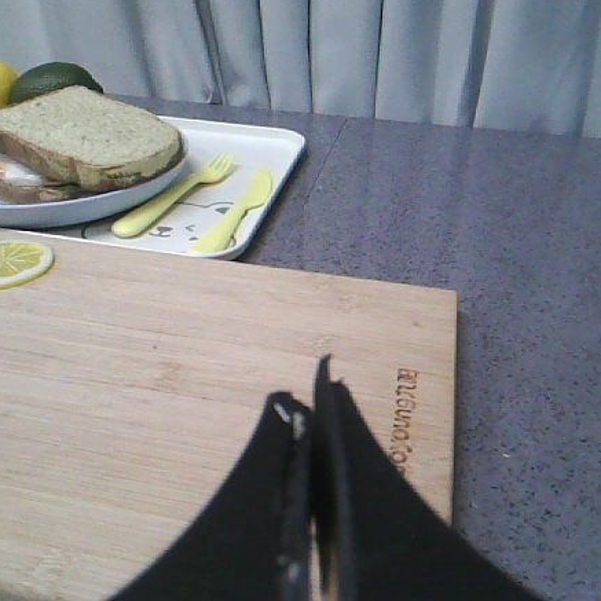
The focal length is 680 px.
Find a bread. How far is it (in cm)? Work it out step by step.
Position in the image: (85, 139)
Edge pixels: (0, 108), (167, 169)
Apparent size = √((167 − 0)² + (169 − 108)²) = 178 px
Actual size ≈ 14.4 cm
Distance = focal length × actual size ÷ apparent size = 680 × 14.4 ÷ 178 = 55.0 cm
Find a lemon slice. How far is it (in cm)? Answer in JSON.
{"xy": [0, 264], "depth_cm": 42.7}
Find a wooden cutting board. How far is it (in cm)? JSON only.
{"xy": [58, 418], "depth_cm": 31.8}
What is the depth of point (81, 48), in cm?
79.4
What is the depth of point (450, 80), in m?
0.705
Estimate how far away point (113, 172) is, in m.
0.479
